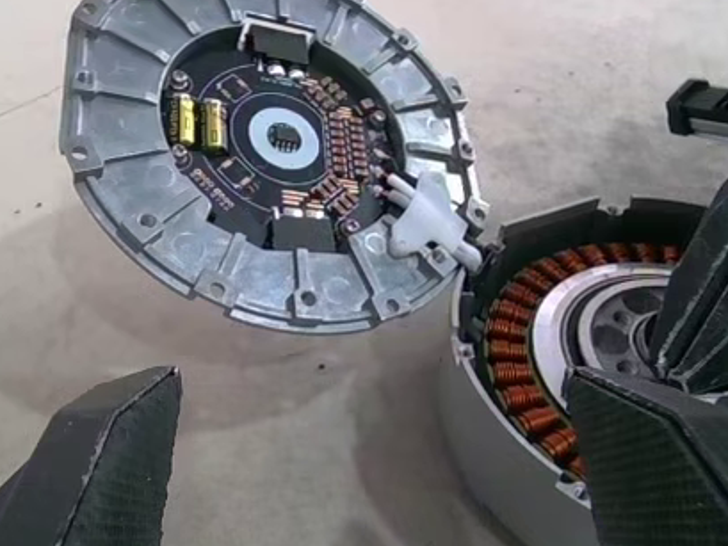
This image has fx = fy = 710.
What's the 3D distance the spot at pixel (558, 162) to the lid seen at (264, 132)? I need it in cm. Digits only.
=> 12.0
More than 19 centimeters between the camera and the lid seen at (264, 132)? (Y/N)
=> N
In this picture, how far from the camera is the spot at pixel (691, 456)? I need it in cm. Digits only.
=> 7.2
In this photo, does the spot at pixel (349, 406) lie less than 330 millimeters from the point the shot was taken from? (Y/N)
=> Y
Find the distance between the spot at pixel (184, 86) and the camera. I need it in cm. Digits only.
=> 14.2
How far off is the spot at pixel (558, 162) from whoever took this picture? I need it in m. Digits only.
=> 0.234
